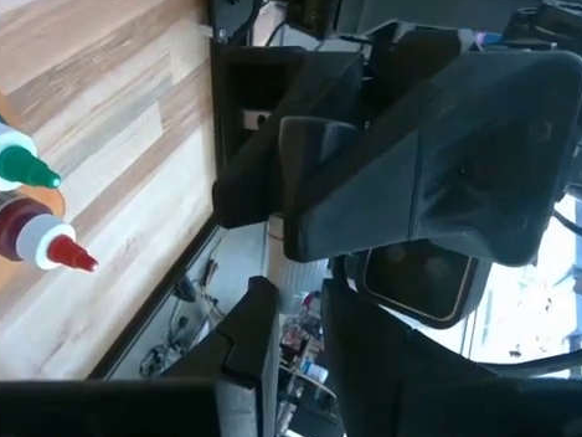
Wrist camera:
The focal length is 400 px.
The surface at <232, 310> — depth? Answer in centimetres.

Approximately 8.2cm.

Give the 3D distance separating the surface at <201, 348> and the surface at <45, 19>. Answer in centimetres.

About 28.5cm, straight-line.

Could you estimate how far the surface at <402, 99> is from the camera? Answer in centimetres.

Depth: 9.6cm.

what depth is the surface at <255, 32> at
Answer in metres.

Close to 0.513m.

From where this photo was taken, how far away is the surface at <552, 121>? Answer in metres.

About 0.108m from the camera.

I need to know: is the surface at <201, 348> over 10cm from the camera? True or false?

false

